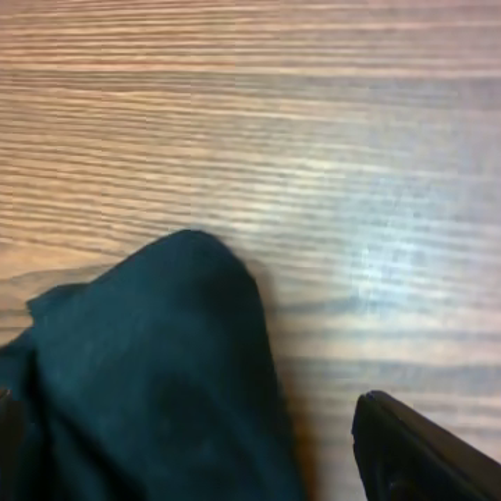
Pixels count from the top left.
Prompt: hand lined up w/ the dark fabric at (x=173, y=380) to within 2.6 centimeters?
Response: nope

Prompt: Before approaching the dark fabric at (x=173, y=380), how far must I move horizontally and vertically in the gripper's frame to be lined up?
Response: left by 0.5 centimeters, down by 4.7 centimeters

